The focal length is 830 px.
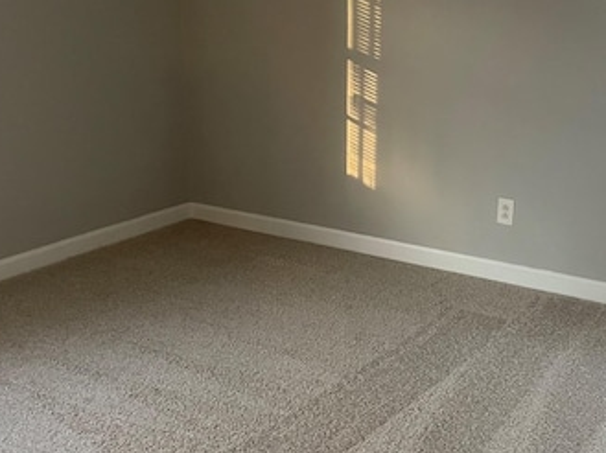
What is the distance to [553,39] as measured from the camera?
3286mm

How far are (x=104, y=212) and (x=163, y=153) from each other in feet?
1.53

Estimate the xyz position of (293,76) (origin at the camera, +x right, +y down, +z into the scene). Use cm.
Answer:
(-4, -74, 411)

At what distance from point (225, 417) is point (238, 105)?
2.11m

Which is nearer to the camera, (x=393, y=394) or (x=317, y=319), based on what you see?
(x=393, y=394)

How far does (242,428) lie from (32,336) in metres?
1.09

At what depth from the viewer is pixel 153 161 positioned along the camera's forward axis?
4479 mm

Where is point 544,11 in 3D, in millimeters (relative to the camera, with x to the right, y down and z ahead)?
(981, -876, 3283)

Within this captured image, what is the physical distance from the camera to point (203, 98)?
14.8 ft

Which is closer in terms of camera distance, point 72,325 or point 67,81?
point 72,325

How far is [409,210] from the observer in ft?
12.8

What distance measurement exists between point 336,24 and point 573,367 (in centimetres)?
195

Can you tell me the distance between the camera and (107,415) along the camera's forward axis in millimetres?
2700

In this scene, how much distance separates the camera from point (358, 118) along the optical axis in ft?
12.9

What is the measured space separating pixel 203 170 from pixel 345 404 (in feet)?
7.32

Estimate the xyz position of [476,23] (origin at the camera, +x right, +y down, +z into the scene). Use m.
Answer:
(0.74, -0.87, 3.47)

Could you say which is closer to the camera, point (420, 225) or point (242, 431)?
point (242, 431)

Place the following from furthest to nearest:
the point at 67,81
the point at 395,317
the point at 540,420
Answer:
the point at 67,81 → the point at 395,317 → the point at 540,420

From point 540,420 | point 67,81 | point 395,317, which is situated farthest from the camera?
point 67,81

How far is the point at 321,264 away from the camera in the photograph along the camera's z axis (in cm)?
395

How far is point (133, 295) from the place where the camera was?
144 inches

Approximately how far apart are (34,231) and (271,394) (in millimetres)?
1705

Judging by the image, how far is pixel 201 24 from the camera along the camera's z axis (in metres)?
4.40
